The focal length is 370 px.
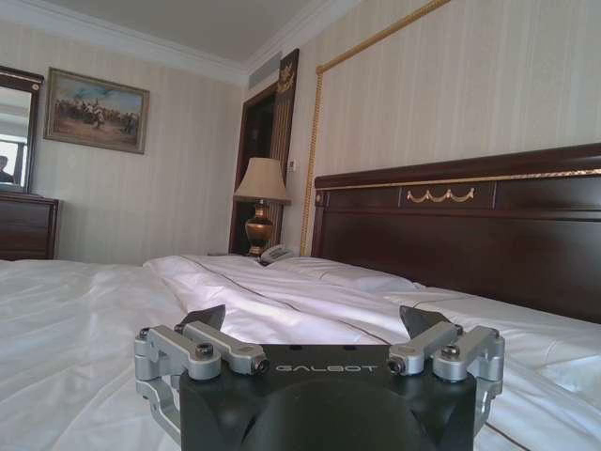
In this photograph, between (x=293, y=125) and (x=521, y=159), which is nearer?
(x=521, y=159)

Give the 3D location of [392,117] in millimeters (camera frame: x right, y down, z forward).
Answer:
(505, -577, 1904)

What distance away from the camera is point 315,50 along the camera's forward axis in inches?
105.47

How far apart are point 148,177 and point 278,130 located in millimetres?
1385

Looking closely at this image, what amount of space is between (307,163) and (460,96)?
1237 mm

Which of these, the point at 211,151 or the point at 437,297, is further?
the point at 211,151

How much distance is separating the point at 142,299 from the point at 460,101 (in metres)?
1.442

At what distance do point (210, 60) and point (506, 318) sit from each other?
12.067ft

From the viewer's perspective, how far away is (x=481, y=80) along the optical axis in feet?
4.830

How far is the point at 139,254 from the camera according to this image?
3511 mm

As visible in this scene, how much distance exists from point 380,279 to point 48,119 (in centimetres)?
311.2

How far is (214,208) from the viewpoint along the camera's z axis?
384.4 cm

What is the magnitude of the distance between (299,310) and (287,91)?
256.2cm

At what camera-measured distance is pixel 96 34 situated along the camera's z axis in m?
3.231

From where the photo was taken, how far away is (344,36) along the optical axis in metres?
2.357

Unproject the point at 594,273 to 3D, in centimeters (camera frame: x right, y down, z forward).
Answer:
(87.5, 13.1, 106.5)

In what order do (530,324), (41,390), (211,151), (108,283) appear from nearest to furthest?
(41,390), (530,324), (108,283), (211,151)

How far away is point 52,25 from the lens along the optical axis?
307.1 centimetres

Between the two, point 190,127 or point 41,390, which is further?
point 190,127

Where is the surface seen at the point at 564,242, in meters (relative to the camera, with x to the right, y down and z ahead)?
(0.839, 0.043, 1.135)

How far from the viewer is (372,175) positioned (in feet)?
6.270

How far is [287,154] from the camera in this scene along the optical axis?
290.7cm

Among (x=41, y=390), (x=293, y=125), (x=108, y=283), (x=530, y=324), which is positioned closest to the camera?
(x=41, y=390)
